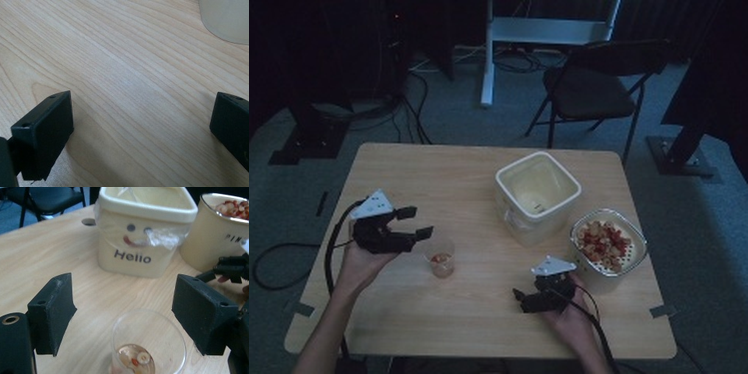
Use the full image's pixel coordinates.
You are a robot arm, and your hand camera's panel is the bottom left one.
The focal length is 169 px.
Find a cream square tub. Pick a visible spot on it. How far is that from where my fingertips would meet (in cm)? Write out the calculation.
Where the fingertips would meet: at (123, 290), depth ≈ 11.2 cm
Cream square tub: at (143, 230), depth ≈ 27.1 cm
Ahead = object depth - fingertip depth = 27.1 - 11.2 = 15.9 cm
Right of the fingertips ≈ 4.7 cm
Down from the fingertips ≈ -8.7 cm
Total distance = √(ahead² + right² + down²) = √(15.9² + 4.7² + (-8.7)²) = 18.7 cm
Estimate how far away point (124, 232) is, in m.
0.28
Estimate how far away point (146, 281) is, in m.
0.34
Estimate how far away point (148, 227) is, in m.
0.27
